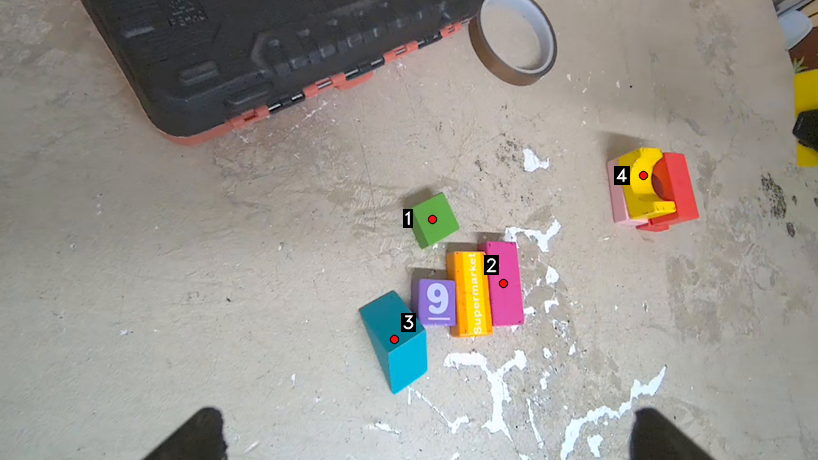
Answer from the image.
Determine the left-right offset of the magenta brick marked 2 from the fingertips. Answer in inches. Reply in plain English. It comes to 2.4in to the right.
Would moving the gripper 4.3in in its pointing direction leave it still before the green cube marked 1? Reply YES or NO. YES
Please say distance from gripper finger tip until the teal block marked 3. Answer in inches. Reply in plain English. It measures 7.1in.
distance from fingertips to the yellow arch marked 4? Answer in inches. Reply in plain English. Roughly 14.9in.
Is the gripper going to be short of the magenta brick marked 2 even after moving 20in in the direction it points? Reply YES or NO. NO
